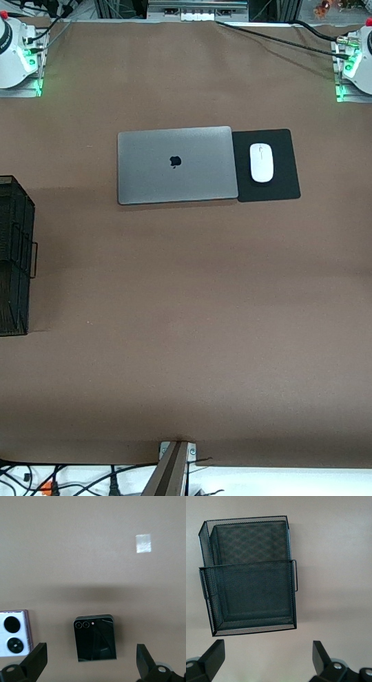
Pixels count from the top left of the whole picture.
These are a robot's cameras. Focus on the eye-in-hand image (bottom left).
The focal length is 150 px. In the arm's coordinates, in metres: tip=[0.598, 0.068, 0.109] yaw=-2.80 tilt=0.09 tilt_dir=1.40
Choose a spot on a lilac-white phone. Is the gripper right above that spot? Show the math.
Lilac-white phone: at (7, 634)
Going straight down, the gripper lands at: (98, 615)
Error right in the picture ≈ -0.167 m
Error up in the picture ≈ -0.034 m
Picture right, in the arm's axes = (cos(yaw), sin(yaw)) = (cos(-2.80), sin(-2.80)) = (-0.942, -0.335)
Picture up, in the arm's axes = (-sin(yaw), cos(yaw)) = (0.335, -0.942)
Move = error right × picture right + error up × picture up = -0.167 × (-0.942, -0.335) + (-0.034) × (0.335, -0.942) = (0.146, 0.088) m
Goal = tip + move = (0.598, 0.068) + (0.146, 0.088) = (0.744, 0.156) m
Length of the move = √(0.146² + 0.088²) = 0.170 m
Lined up (within 0.02 m)? 0.170 ≥ 0.02, so no
